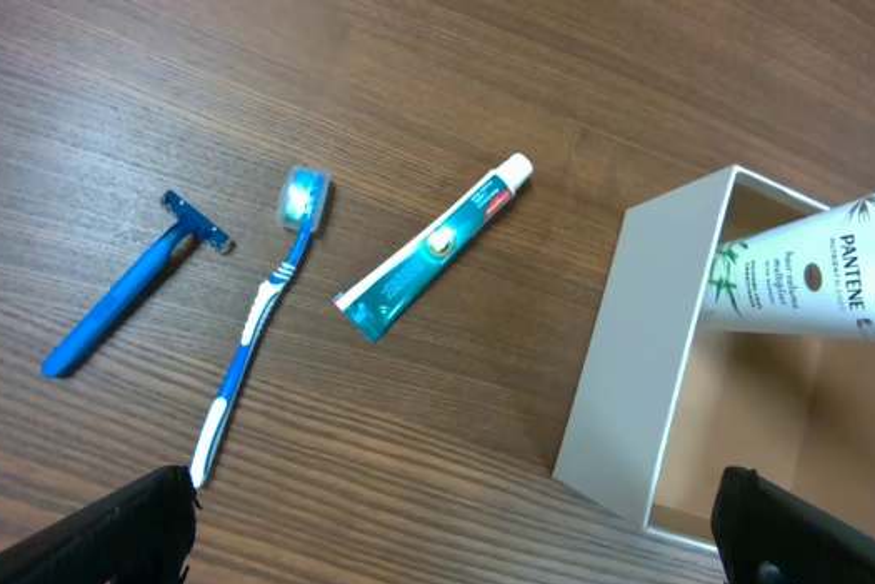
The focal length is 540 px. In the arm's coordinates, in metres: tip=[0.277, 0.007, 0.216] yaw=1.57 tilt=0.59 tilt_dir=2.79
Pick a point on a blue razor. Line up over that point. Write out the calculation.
Blue razor: at (195, 226)
Where the gripper would land: (366, 394)
Gap right in the image ≈ -0.095 m
Gap up in the image ≈ 0.091 m
Image right, in the arm's axes = (cos(yaw), sin(yaw)) = (cos(1.57), sin(1.57)) = (0.001, 1.000)
Image up, in the arm's axes = (-sin(yaw), cos(yaw)) = (-1.000, 0.001)
Move = gap right * image right + gap up * image up = -0.095 * (0.001, 1.000) + 0.091 * (-1.000, 0.001) = (-0.091, -0.095) m
New position = tip + move = (0.277, 0.007) + (-0.091, -0.095) = (0.186, -0.088) m
Distance to move = sqrt((-0.091)^2 + (-0.095)^2) = 0.132 m
Lined up already (within 0.02 m)? 0.132 >= 0.02, so no
